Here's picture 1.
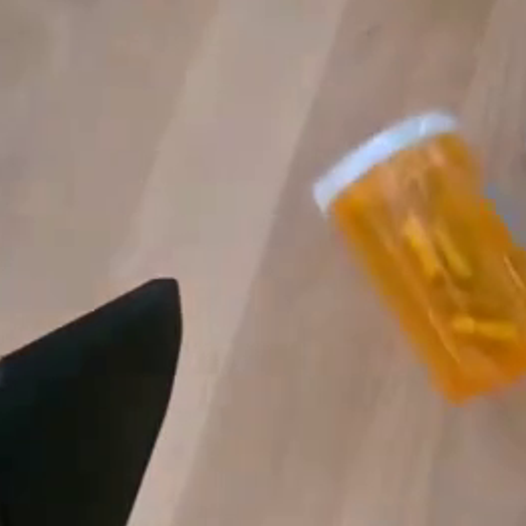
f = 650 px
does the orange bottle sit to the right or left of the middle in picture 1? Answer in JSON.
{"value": "right"}
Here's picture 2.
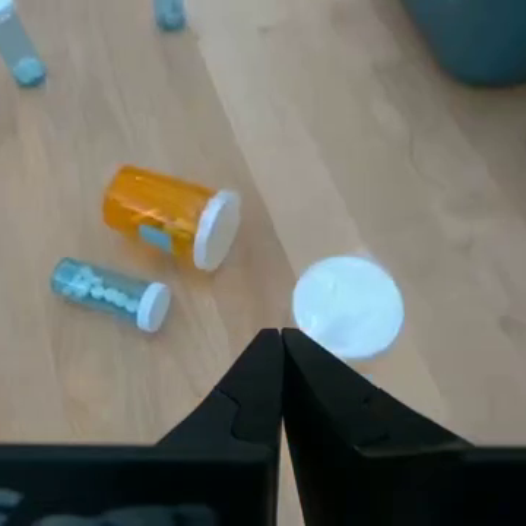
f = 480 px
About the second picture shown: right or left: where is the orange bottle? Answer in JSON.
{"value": "left"}
